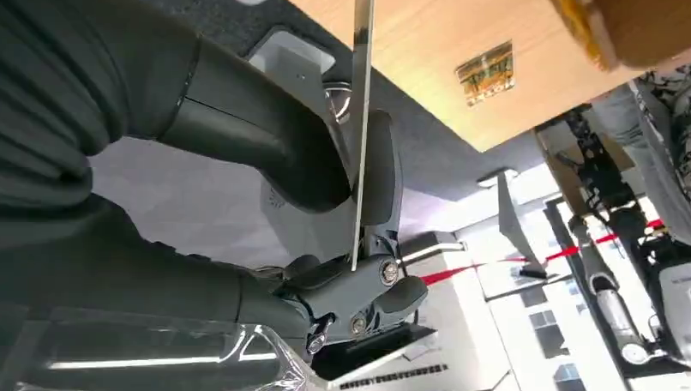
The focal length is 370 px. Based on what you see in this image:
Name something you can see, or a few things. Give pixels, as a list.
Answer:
- card (360, 127)

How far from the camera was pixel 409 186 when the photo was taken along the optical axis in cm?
311.0

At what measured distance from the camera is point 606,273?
5.089 feet

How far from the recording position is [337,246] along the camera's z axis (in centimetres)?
105.0

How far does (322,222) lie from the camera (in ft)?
3.469

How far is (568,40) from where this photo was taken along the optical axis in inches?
13.80

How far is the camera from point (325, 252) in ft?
3.337

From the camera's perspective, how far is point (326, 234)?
1.048 meters

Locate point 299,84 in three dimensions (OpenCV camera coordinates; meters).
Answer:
(-0.149, -0.363, 1.214)

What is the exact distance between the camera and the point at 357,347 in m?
0.898
